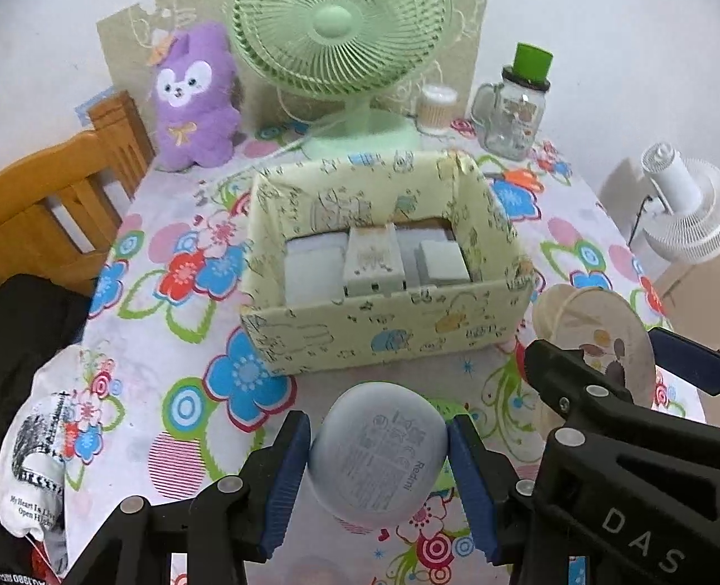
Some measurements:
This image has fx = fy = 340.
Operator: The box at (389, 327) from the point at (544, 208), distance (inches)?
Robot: about 12.7 inches
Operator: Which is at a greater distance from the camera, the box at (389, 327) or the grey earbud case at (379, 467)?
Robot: the box
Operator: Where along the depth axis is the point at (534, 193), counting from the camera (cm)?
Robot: about 42.4 centimeters
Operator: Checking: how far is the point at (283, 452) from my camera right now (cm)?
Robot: about 8.8 centimeters
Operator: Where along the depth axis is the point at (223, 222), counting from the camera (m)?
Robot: about 0.384 meters
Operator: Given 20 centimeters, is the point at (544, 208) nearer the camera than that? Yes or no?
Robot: no
